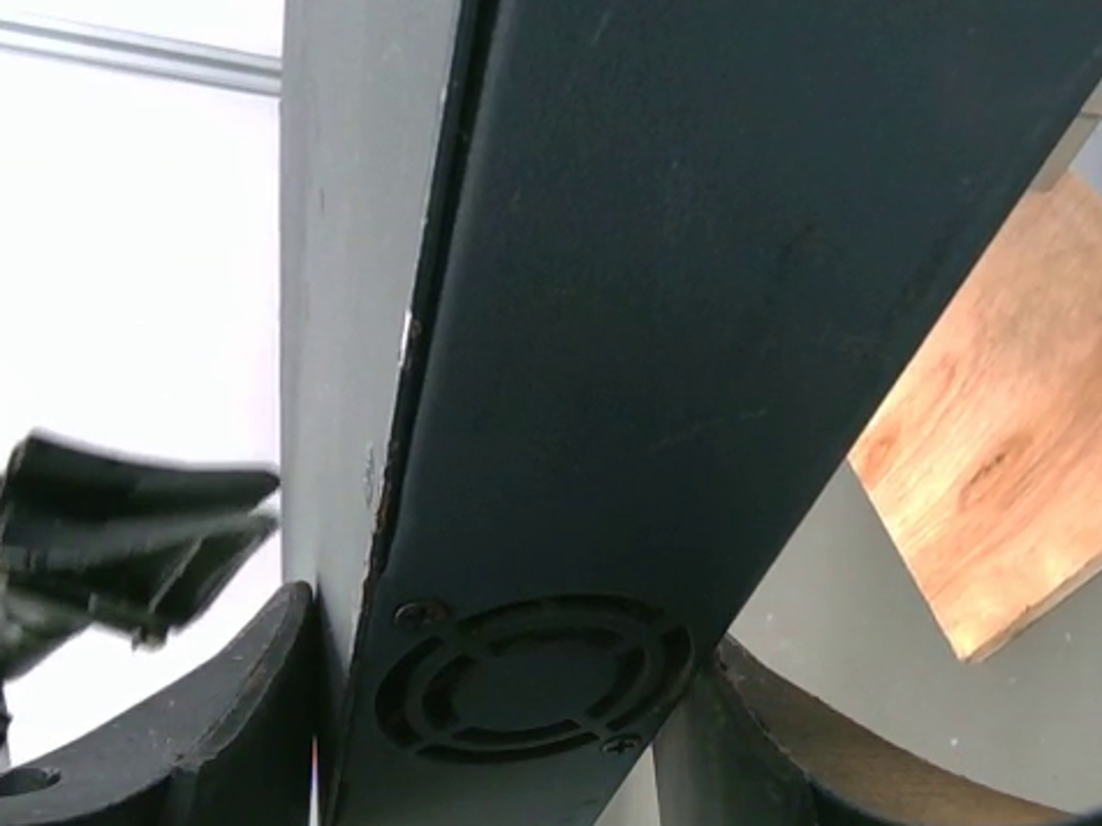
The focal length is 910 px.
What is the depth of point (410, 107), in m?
0.062
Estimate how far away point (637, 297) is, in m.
0.065
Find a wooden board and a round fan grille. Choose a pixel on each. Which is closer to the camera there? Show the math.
Wooden board: pixel (1084, 389), depth ≈ 34.7 cm
Round fan grille: pixel (542, 679), depth ≈ 10.3 cm
Comparison: 10.3 < 34.7
Answer: round fan grille
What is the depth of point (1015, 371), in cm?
37.8
